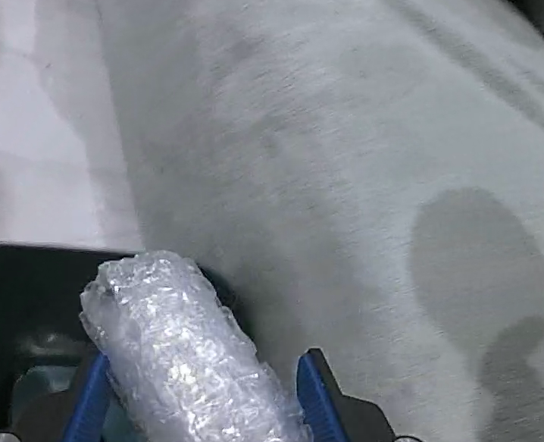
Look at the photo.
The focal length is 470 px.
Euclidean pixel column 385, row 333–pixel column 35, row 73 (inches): 28.9
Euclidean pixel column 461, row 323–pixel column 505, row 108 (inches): 5.6
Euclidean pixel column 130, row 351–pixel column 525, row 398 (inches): 6.2
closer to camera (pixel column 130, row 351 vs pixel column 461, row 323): pixel column 130, row 351
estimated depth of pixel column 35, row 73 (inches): 27.3
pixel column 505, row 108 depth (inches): 9.8
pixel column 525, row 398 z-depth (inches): 6.4
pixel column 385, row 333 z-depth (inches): 7.7
